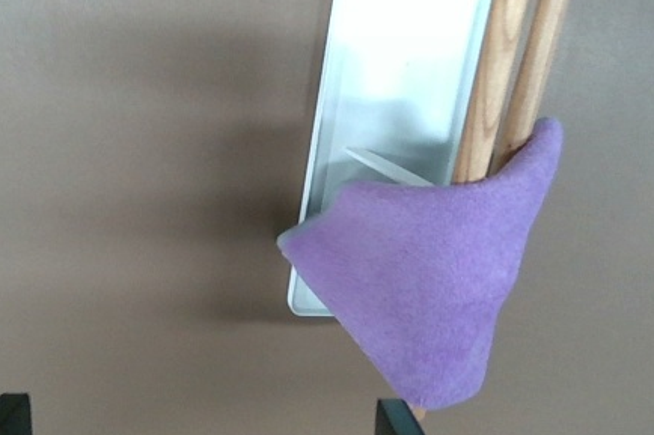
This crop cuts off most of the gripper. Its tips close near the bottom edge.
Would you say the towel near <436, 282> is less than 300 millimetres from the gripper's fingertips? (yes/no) Yes.
